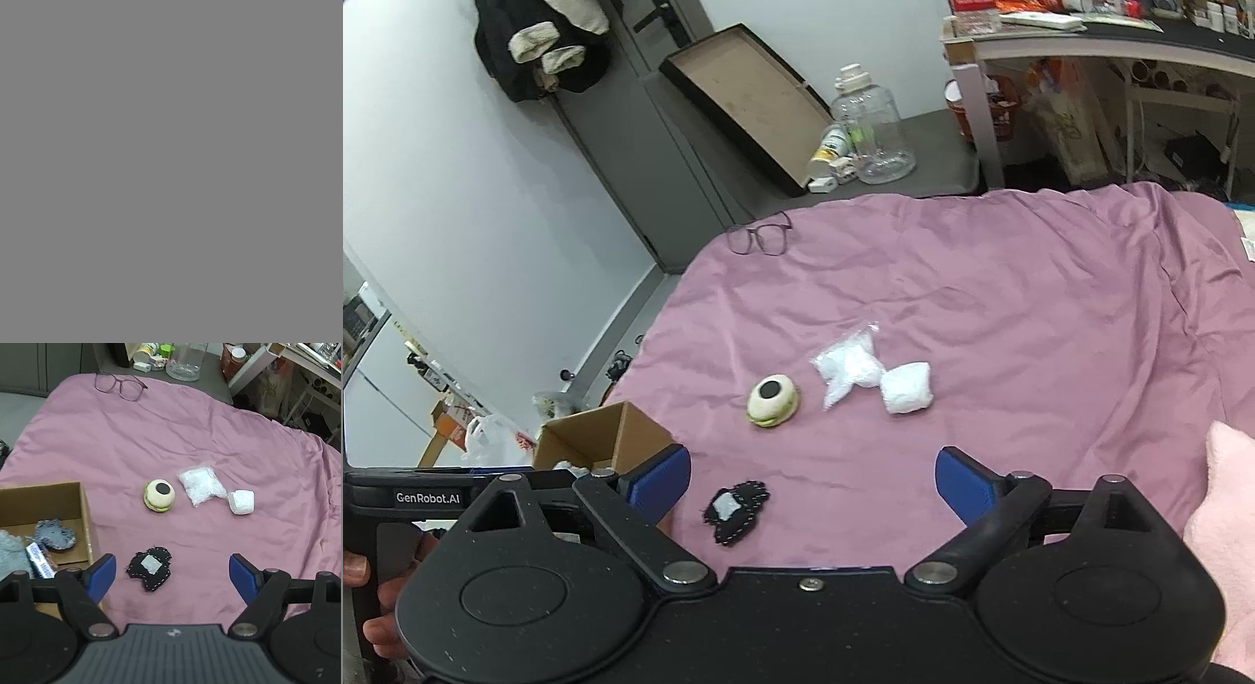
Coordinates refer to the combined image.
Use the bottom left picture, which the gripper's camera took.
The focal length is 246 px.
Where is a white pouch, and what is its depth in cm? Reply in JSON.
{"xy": [241, 502], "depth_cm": 42.5}
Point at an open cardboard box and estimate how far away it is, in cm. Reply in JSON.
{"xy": [27, 497], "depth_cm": 28.5}
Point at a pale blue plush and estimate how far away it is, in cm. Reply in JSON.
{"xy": [2, 557], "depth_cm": 23.0}
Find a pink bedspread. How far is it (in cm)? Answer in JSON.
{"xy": [209, 431], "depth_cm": 56.4}
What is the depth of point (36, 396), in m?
1.206
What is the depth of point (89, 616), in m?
0.065
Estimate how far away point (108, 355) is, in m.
0.701
